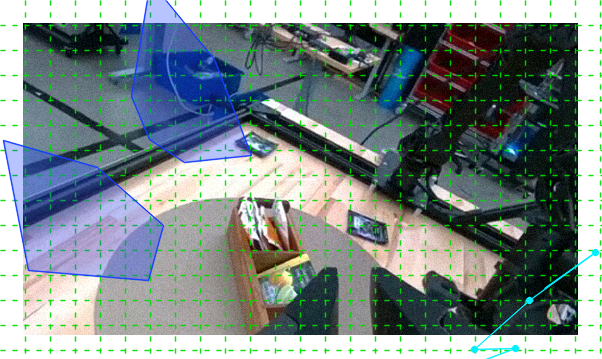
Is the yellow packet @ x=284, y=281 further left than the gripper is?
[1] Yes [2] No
[1] Yes
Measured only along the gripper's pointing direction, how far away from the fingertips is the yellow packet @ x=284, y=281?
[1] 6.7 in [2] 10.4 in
[2] 10.4 in
